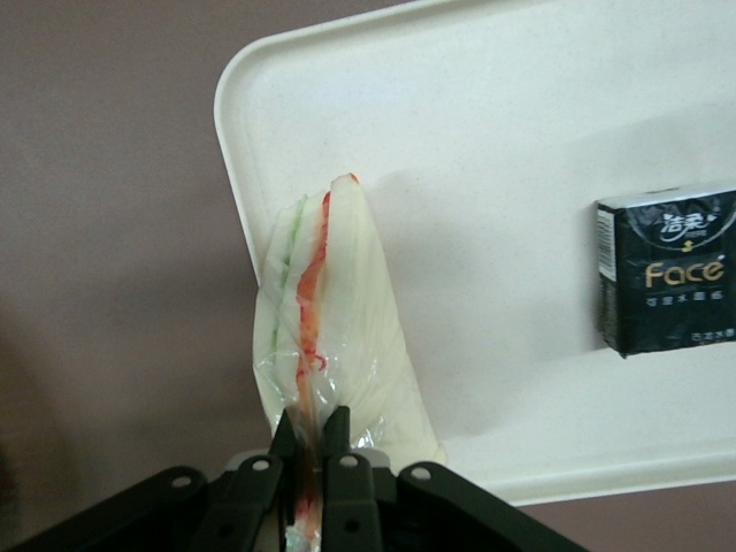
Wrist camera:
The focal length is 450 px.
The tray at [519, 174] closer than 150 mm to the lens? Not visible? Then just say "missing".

No

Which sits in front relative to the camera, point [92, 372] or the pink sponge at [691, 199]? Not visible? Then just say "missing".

missing

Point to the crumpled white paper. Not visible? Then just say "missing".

missing

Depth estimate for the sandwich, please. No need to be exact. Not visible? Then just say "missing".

161 mm

